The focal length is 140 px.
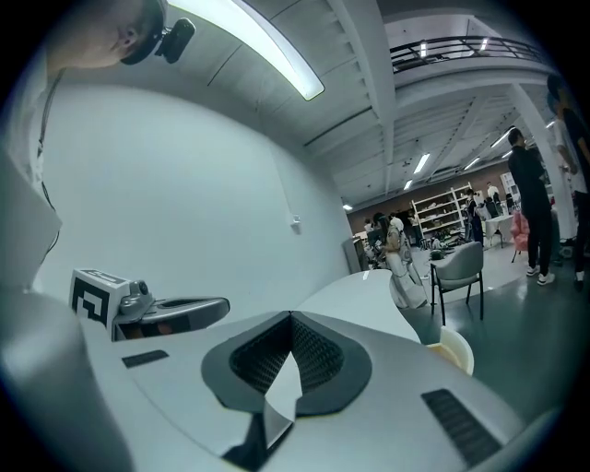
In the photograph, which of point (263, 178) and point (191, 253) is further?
point (263, 178)

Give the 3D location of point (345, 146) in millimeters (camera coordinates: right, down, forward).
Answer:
(911, -1670, 2058)

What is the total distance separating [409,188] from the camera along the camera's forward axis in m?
3.978

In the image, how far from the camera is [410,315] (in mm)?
1214

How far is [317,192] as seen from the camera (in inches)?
64.99

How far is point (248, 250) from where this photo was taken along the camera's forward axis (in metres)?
0.673

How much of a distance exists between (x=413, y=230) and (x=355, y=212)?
2396 millimetres

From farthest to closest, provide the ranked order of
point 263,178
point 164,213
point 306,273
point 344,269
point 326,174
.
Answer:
point 326,174, point 344,269, point 306,273, point 263,178, point 164,213

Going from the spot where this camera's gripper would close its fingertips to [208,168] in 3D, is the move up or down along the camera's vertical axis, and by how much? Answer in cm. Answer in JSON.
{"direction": "up", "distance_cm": 42.3}

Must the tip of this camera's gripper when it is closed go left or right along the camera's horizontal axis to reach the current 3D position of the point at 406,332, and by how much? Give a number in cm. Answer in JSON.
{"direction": "right", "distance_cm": 37.8}

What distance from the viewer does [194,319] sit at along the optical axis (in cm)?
12.2

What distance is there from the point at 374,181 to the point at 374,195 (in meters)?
1.107

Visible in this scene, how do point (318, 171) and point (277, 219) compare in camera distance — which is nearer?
point (277, 219)

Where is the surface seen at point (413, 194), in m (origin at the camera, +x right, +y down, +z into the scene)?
(4.330, -1.738, 3.946)

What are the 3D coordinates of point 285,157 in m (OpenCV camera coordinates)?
(-0.071, -0.835, 1.244)

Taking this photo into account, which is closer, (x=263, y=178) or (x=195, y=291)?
(x=195, y=291)

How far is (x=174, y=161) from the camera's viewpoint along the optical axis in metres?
0.452

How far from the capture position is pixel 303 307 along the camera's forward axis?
80.7 cm

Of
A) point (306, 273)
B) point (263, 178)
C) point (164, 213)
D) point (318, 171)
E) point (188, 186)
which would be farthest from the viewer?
point (318, 171)

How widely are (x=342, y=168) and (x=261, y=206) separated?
273.6cm

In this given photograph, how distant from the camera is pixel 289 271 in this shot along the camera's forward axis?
2.874 feet

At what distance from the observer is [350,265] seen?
1816 mm

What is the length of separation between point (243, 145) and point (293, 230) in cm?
71.1

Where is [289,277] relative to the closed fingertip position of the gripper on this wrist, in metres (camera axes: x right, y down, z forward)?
(-0.010, 0.164, 0.755)

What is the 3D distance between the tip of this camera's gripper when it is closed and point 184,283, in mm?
491

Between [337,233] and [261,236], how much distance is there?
1.341m

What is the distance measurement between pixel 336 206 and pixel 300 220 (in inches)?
49.32
